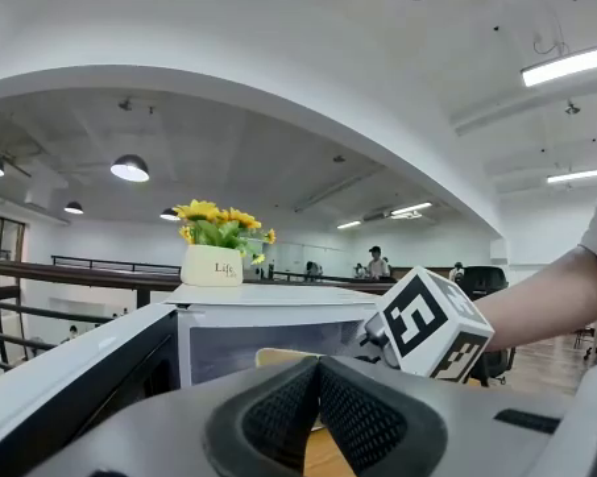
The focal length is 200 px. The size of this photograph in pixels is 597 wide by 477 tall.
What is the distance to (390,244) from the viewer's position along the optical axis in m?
5.253

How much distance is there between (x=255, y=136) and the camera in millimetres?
3093

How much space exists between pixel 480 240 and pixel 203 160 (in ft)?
20.664

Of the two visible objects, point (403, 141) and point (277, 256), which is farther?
point (277, 256)

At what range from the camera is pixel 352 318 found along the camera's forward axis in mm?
320

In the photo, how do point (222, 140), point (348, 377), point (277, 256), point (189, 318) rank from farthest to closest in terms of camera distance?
point (277, 256) > point (222, 140) > point (189, 318) > point (348, 377)

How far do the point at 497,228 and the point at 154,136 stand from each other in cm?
661.7

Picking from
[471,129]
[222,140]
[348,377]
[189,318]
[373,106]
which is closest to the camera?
[348,377]

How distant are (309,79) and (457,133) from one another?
2.557 meters

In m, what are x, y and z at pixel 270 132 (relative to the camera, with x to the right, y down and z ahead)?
(-0.453, -1.675, 2.994)

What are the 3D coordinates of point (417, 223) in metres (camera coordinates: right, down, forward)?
(3.182, -0.465, 4.824)

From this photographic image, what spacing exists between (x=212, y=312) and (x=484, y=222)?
13.631 ft

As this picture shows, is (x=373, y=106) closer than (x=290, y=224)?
Yes

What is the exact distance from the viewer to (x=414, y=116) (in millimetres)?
1858

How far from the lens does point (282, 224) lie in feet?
17.876

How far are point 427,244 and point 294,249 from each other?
11.693 ft

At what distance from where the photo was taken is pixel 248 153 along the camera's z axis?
3532 mm

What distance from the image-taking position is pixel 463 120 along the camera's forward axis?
214.9 centimetres

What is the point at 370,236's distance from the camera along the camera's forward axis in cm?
571.9

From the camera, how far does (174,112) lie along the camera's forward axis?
2510 millimetres

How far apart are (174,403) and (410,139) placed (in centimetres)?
230.4

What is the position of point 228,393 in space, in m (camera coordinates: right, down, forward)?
(-0.028, 0.058, 0.061)

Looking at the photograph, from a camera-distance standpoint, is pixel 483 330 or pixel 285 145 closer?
pixel 483 330
